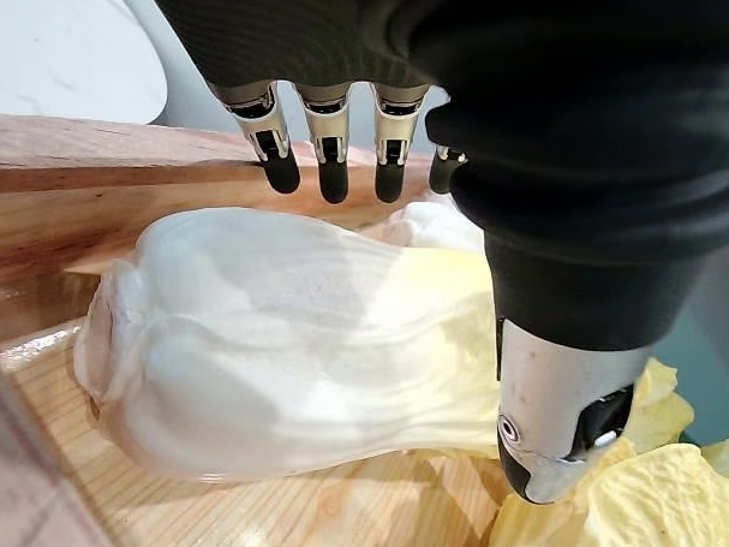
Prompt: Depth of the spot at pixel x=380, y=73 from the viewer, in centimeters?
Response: about 9 cm

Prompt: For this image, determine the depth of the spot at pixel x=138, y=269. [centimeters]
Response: about 8 cm

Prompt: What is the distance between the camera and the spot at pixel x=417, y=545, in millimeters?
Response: about 134 mm

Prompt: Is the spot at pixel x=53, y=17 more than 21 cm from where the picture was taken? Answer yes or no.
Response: yes

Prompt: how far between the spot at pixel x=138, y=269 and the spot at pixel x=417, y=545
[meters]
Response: about 0.14 m

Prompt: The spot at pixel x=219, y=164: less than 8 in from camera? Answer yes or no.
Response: yes

